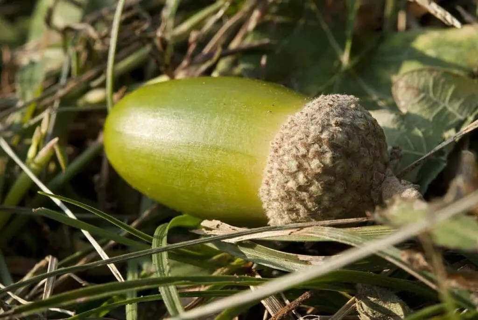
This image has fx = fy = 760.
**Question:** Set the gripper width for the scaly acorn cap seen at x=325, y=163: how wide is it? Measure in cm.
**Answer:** 1.6 centimeters

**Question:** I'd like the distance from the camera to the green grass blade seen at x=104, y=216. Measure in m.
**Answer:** 0.083 meters

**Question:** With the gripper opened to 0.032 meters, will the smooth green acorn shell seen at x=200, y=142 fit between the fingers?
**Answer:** yes

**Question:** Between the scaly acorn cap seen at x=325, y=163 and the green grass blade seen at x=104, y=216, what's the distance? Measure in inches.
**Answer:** 1.0 inches

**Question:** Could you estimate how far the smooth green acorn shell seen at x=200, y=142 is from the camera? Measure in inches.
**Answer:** 3.4 inches

